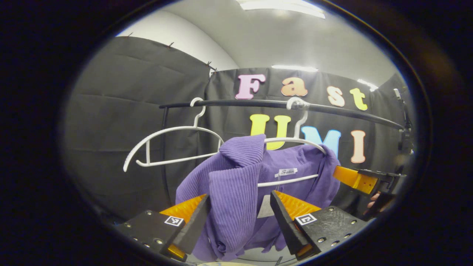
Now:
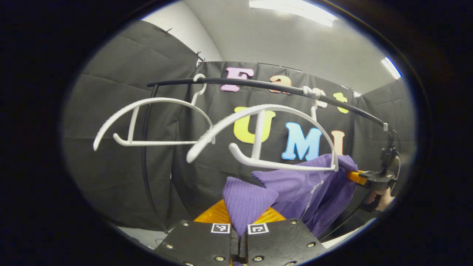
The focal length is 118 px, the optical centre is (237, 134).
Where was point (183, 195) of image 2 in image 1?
hidden
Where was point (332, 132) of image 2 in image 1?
[352, 132]
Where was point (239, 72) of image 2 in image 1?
[251, 78]
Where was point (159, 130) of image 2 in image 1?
[181, 141]
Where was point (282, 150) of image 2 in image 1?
hidden
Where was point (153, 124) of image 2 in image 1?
[174, 136]
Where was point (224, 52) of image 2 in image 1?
[237, 58]
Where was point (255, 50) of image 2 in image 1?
[266, 52]
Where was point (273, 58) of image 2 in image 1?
[286, 58]
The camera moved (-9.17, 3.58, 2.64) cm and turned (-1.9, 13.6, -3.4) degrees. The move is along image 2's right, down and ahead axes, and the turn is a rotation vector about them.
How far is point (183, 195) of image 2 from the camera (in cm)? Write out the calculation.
Match in image 1: hidden, so can't triangulate
Estimated depth ≈ 76.4 cm
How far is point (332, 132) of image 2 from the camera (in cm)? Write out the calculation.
Match in image 1: (352, 132)
Lens distortion: too large to triangulate
Estimated depth ≈ 83.1 cm
